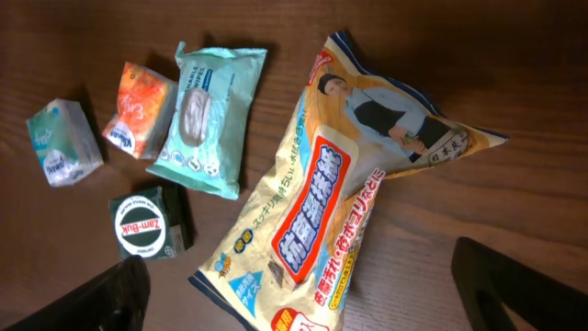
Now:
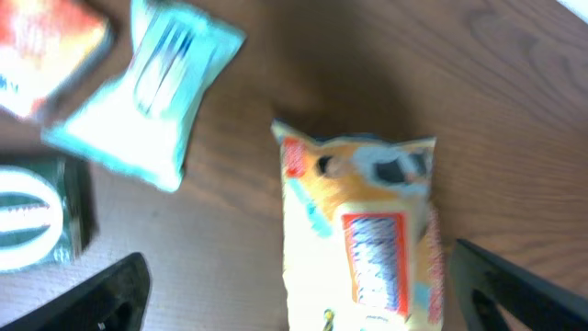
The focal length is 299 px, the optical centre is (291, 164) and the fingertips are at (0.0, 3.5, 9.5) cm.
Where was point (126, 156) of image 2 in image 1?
[194, 177]
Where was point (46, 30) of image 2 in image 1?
[135, 98]
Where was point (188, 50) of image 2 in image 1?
[210, 82]
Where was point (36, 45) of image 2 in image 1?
[131, 109]
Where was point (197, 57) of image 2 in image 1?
[220, 85]
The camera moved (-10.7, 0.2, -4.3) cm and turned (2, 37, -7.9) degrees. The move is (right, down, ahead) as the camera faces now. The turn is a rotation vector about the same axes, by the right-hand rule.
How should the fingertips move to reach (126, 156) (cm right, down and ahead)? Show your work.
Same point in image 1: (194, 177)
Lens distortion: small
Corrected for the turn = (194, 177) rotated by (-2, -37, 7.9) degrees = (-138, 158)
Parallax in x = -138 - 126 = -264 px
Pixels from centre = -138 - 291 = -429 px
Depth = (focal length · move right - pixels from centre · move ahead) / parallax = (299 · (-10.7) - (-429) · (-4.3)) / (-264) = (-3199.3 - 1844.7) / (-264) = -5044 / (-264) = 19.1 cm
Right of the camera = (x - centre x) · depth / focal length = (126 - 291) · 19.1 / 299 = -10.5 cm
Down from the camera = (y - centre y) · depth / focal length = (156 - 164) · 19.1 / 299 = -0.5 cm
Offset = (right, down, depth) - fingertips = (-10.5, -0.5, 19.1) - (0.0, 3.5, 9.5) = (-10.5, -4.0, 9.6) cm
Between the fingers? no
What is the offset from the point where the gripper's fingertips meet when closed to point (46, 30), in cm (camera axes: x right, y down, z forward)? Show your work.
Same point in image 1: (135, 98)
Lens distortion: small
Corrected for the turn = (135, 98) rotated by (-2, -37, 7.9) degrees = (-296, -15)
Parallax in x = -296 - 46 = -342 px
Pixels from centre = -296 - 291 = -587 px
Depth = (focal length · move right - pixels from centre · move ahead) / parallax = (299 · (-10.7) - (-587) · (-4.3)) / (-342) = (-3199.3 - 2524.1) / (-342) = -5723.4 / (-342) = 16.7 cm
Right of the camera ≈ -13.9 cm
Down from the camera ≈ -7.5 cm
Offset = (right, down, depth) - fingertips = (-13.9, -7.5, 16.7) - (0.0, 3.5, 9.5) = (-13.9, -11.0, 7.2) cm
Between the fingers? no
